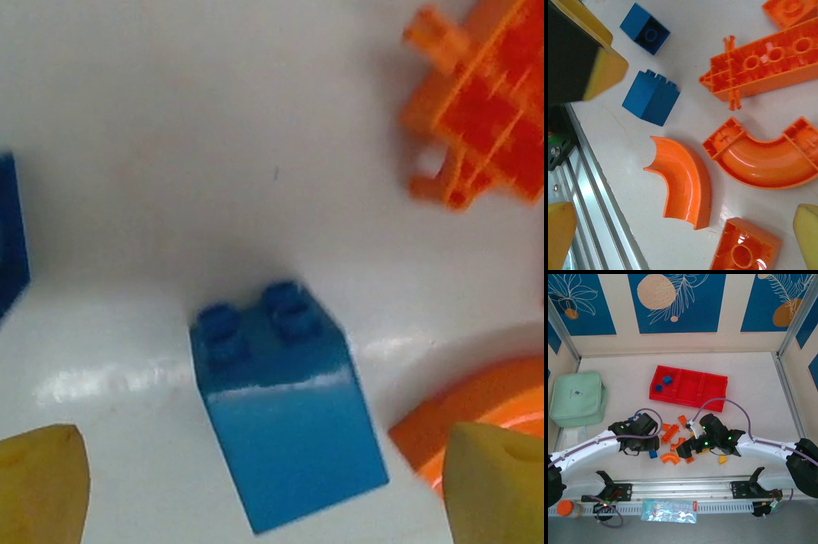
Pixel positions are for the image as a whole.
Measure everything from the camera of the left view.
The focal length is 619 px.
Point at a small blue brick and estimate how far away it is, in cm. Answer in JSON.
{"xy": [285, 400], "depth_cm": 12.5}
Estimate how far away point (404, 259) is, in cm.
15.7
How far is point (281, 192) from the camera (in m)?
0.149
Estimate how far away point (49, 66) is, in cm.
13.6
